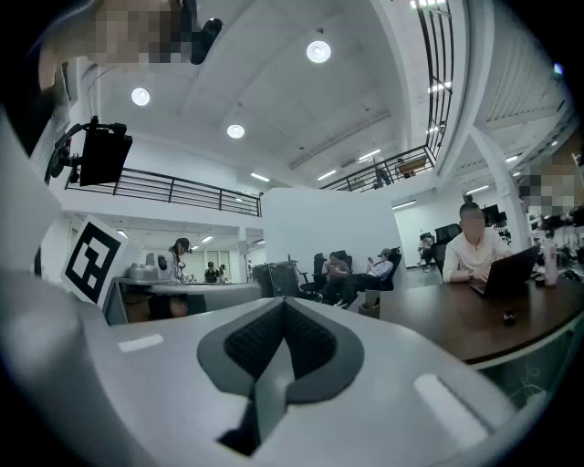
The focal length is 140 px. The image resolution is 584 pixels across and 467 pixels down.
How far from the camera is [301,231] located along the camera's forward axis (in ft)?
12.494

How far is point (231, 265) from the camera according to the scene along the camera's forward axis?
793.9 cm

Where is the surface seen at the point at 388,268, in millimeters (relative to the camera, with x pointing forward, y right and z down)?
(1983, 1636, 639)

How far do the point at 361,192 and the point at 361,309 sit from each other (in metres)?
2.966

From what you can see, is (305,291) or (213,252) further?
(213,252)

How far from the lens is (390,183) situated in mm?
3971

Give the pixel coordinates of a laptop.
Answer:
(511,269)

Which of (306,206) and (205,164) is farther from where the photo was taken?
(205,164)

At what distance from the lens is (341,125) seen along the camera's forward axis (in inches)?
193.97

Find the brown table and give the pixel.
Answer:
[474, 323]

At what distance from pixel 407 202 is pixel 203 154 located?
745.9 cm

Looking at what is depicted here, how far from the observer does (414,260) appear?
12.184 ft

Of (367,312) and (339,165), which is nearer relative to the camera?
(367,312)

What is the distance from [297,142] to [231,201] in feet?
13.508

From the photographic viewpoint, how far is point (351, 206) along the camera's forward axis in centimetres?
301.1

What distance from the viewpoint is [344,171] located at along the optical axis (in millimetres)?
7310

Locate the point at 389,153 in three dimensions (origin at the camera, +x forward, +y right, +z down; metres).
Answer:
(5.904, 5.290, -4.103)

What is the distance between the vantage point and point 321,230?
11.209 ft

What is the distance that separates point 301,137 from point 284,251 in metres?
5.050
